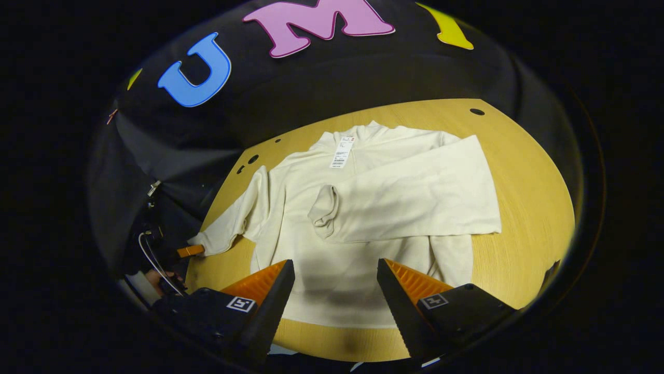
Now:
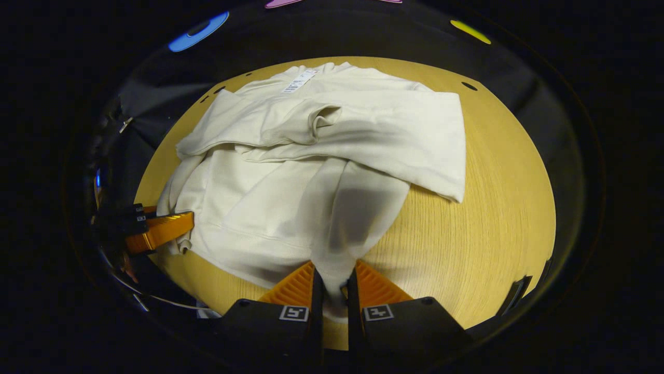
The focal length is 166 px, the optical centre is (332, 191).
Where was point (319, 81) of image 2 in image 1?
[362, 151]
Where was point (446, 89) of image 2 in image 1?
[462, 126]
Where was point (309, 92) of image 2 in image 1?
[360, 168]
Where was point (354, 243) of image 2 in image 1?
hidden
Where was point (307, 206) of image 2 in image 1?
hidden
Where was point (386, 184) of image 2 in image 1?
[452, 242]
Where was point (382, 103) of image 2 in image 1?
[428, 170]
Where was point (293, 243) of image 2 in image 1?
hidden
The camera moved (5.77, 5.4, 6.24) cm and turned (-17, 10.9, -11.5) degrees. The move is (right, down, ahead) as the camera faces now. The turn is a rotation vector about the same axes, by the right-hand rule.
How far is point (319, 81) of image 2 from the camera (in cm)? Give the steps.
Match in image 1: (362, 151)
Lens distortion: too large to triangulate
Depth ≈ 27.7 cm
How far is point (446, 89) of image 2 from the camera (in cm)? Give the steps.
Match in image 1: (462, 126)
Lens distortion: too large to triangulate
Depth ≈ 25.5 cm
